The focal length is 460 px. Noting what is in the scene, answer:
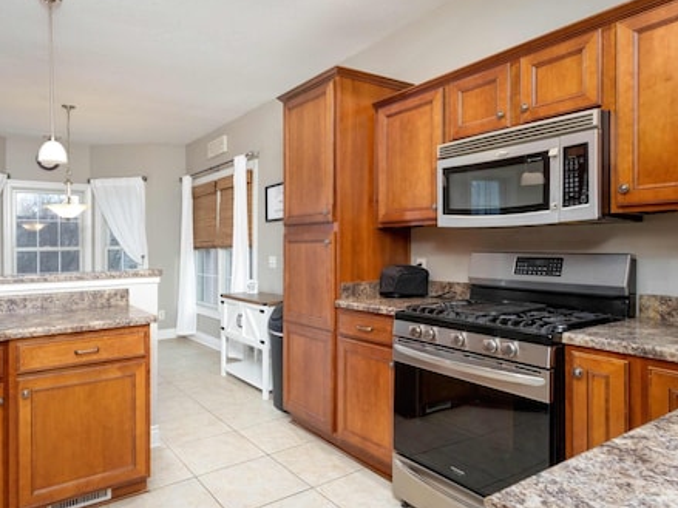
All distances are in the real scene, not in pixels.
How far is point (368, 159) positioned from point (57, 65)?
259 cm

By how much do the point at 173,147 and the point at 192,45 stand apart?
3156 mm

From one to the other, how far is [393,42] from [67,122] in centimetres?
377

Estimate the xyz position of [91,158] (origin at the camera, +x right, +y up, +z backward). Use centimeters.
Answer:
(-333, 129, -592)

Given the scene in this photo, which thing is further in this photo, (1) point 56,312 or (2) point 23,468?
(1) point 56,312

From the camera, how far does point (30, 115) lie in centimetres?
457

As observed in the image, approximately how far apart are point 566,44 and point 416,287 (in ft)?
4.71

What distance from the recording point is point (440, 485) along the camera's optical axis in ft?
6.95

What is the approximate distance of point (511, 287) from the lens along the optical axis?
247 cm

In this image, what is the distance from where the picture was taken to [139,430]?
2.20 meters

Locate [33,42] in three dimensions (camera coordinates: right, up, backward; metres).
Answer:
(-2.14, 1.48, -3.03)

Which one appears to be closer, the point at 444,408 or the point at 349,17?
the point at 444,408

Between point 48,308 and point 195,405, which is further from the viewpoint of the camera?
point 195,405

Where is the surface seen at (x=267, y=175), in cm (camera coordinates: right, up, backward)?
(-72, 79, -455)

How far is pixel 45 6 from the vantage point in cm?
260

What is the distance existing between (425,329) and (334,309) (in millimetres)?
718

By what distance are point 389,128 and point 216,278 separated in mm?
3530

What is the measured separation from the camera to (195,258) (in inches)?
235

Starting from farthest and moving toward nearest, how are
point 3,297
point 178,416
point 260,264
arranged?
point 260,264, point 178,416, point 3,297

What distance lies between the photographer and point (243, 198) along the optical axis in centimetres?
470

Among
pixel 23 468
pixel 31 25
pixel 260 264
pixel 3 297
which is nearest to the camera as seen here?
pixel 23 468

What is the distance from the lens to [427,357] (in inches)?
86.5

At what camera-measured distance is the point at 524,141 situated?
7.07 feet
